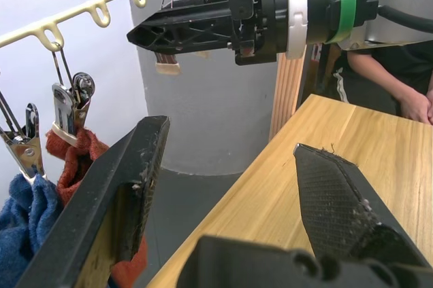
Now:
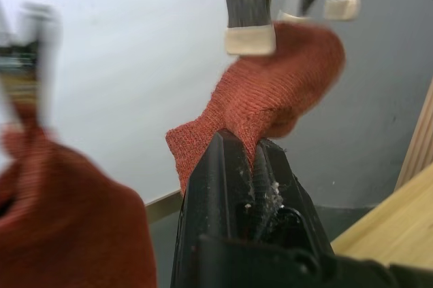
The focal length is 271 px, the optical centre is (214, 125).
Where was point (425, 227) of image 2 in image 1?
[280, 166]
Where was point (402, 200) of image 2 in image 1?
[267, 153]
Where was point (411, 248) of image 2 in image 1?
[274, 180]
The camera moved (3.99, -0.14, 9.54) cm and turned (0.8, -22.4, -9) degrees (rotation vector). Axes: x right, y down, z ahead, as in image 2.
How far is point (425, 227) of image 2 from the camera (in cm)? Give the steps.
In image 1: (280, 166)
Lens distortion: too large to triangulate
Depth by eye ~ 25.3 cm
